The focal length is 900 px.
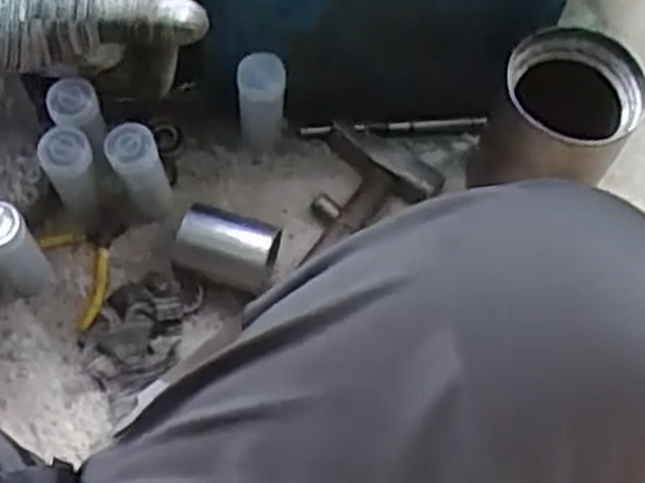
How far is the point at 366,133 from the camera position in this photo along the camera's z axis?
0.910m

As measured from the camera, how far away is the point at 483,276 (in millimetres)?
302

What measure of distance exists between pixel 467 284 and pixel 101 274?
60.1 centimetres

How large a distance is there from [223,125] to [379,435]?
645 millimetres

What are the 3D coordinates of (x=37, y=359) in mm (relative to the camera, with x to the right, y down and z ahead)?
(-261, 109, 820)

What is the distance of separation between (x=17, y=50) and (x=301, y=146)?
485 millimetres

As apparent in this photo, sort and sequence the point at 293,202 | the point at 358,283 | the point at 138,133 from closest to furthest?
the point at 358,283
the point at 138,133
the point at 293,202

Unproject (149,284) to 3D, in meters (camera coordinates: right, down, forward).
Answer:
(-0.160, 0.040, 0.832)

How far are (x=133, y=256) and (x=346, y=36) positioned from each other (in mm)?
287

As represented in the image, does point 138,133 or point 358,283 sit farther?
point 138,133

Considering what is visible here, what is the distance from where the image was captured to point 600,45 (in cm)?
77.7

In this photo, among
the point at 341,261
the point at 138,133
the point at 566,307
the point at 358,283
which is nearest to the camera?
the point at 566,307

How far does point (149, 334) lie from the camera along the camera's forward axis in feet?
2.646

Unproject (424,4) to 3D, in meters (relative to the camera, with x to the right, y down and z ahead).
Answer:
(0.087, -0.204, 0.780)

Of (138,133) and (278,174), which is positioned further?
(278,174)

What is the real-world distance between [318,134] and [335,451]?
25.22 inches

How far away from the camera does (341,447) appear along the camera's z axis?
0.975 feet

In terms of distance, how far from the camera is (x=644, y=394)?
285mm

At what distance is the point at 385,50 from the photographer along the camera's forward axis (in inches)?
32.77

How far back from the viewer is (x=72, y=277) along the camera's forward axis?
0.851m

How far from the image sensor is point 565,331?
28.9 cm

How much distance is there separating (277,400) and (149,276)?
0.534 meters

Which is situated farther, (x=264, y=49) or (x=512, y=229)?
(x=264, y=49)
